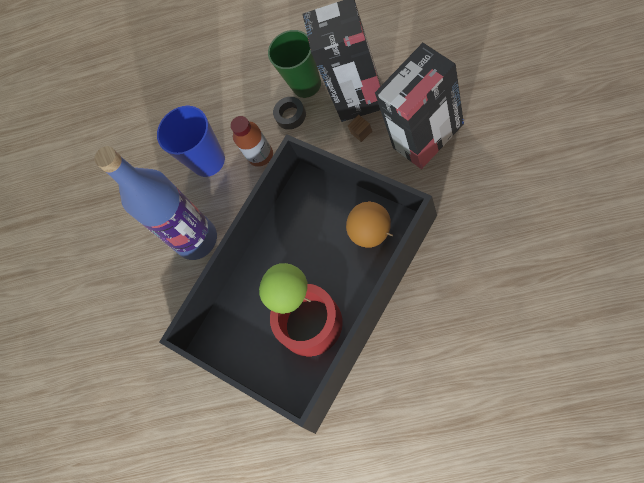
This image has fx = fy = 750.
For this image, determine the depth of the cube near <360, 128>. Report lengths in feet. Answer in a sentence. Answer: I'd say 4.0 ft.
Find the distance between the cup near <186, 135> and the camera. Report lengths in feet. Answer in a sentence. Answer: I'd say 4.2 ft.
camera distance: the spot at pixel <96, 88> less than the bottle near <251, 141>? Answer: No.
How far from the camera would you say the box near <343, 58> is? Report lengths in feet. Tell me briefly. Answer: Maybe 3.7 ft.
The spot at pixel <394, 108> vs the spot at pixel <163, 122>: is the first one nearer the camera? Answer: Yes.
